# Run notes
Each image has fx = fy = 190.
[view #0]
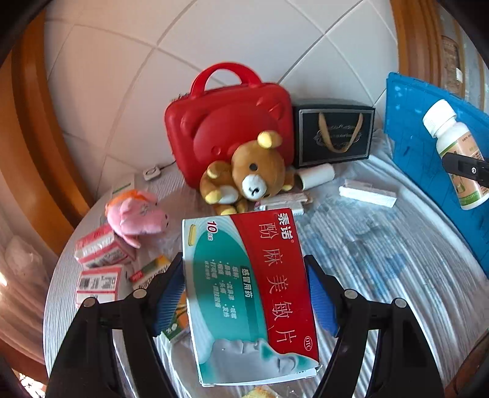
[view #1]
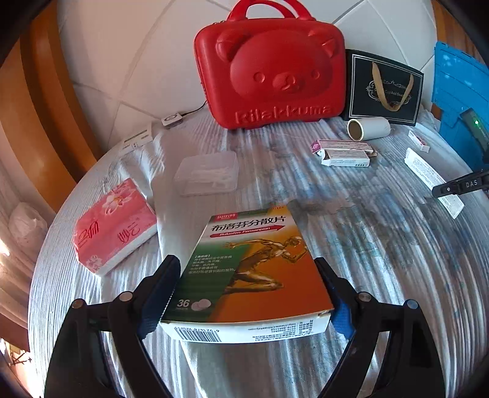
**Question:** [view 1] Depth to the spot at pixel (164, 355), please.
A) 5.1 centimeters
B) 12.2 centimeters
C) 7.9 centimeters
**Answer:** B) 12.2 centimeters

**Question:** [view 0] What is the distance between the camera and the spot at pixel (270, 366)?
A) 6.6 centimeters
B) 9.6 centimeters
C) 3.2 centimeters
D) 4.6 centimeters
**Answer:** A) 6.6 centimeters

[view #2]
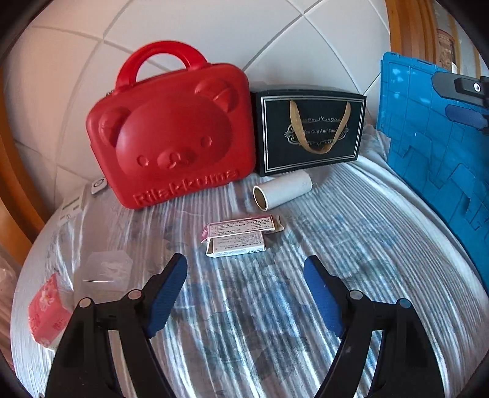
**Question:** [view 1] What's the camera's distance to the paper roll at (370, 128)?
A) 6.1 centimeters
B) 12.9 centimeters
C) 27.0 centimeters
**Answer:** C) 27.0 centimeters

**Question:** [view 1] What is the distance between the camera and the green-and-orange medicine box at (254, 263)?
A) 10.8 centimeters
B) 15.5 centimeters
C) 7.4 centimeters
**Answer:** A) 10.8 centimeters

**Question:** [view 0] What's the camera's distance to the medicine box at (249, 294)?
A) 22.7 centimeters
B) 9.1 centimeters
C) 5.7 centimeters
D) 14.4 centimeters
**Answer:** B) 9.1 centimeters

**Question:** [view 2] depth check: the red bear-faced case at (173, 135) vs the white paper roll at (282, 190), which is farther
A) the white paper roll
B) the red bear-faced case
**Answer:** A) the white paper roll

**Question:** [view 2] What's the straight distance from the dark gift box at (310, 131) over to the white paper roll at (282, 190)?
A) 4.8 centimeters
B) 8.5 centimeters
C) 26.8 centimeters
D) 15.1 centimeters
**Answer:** D) 15.1 centimeters

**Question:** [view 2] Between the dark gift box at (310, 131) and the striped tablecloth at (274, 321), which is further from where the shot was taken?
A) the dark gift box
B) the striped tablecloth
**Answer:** A) the dark gift box

